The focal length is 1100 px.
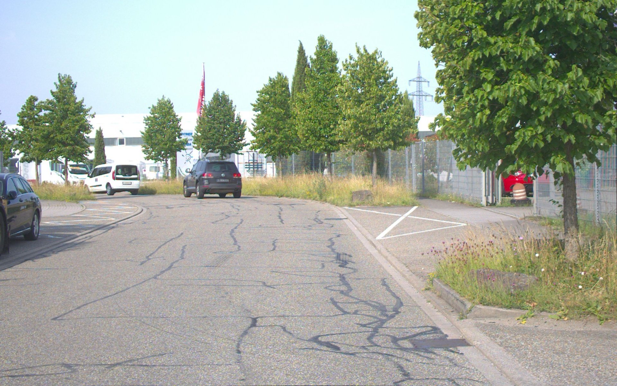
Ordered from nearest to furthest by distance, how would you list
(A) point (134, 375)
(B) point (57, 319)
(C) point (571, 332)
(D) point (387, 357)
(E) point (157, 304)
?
(A) point (134, 375) → (D) point (387, 357) → (C) point (571, 332) → (B) point (57, 319) → (E) point (157, 304)

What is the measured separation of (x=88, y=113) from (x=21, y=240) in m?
29.0

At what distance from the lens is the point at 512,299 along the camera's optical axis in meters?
10.7

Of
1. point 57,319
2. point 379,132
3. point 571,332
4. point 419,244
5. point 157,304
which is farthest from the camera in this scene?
point 379,132

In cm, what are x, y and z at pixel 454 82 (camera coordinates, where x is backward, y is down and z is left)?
(-1189, -115, -160)

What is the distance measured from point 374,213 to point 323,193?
12485 millimetres

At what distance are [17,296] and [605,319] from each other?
7.59 metres

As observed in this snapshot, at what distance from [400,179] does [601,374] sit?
107 feet

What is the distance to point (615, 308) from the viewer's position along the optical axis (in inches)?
395

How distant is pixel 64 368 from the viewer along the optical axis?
28.7 feet

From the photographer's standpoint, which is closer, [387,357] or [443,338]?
[387,357]

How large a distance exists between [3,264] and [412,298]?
8.56 metres

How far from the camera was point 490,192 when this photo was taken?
108 feet

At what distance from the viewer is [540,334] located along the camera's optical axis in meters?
9.94

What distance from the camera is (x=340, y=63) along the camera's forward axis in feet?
148

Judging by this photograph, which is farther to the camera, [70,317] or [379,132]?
[379,132]

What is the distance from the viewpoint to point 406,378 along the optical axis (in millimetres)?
8226

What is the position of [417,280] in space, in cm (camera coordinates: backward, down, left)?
(-1495, 123, -151)

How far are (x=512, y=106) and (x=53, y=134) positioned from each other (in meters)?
43.4

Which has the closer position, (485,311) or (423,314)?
(485,311)

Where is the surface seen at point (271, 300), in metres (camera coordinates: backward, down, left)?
(-12.98, 1.31, 0.41)

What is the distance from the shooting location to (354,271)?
16453 millimetres

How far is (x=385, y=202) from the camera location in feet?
118
